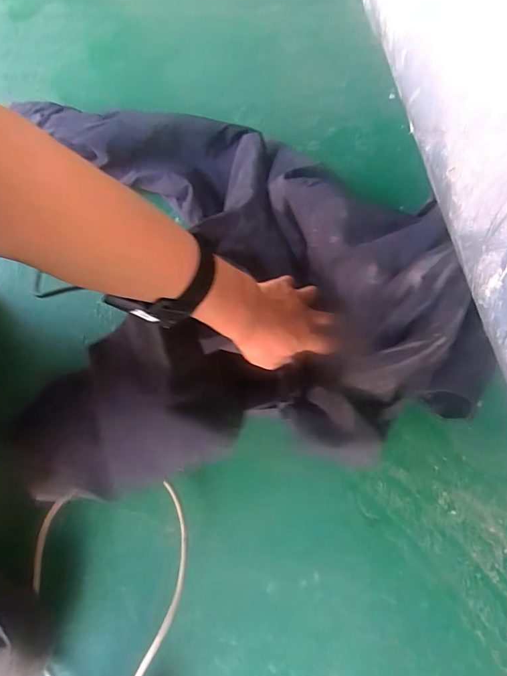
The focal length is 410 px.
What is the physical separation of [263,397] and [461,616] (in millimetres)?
322

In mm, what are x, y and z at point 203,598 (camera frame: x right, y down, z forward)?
(-55, 283, 446)

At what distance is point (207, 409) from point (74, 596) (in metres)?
0.247

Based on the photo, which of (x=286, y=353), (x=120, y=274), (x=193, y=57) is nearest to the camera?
(x=120, y=274)

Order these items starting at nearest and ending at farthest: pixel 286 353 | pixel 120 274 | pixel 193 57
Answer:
pixel 120 274
pixel 286 353
pixel 193 57

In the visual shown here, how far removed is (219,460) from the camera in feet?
1.612

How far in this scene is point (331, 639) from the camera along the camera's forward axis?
435 mm

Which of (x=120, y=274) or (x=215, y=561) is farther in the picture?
(x=215, y=561)

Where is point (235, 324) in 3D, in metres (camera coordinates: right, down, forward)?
(-0.016, -0.012, 0.381)

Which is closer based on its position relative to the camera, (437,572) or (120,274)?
(120,274)

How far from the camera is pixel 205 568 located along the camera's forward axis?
45.7cm

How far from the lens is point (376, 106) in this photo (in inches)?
25.23

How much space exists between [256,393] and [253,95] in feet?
1.626

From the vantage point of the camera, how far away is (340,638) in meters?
0.436

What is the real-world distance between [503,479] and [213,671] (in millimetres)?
389

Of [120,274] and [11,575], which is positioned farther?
[11,575]

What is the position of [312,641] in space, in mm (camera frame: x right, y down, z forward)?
(63, 323, 434)

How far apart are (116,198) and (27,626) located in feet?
1.450

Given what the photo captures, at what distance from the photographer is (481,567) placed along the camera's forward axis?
0.460 m

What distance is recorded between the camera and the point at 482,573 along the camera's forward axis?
45.9 centimetres

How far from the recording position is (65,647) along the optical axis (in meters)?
0.423

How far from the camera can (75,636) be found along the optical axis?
0.428 m

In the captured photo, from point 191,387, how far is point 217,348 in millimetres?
53
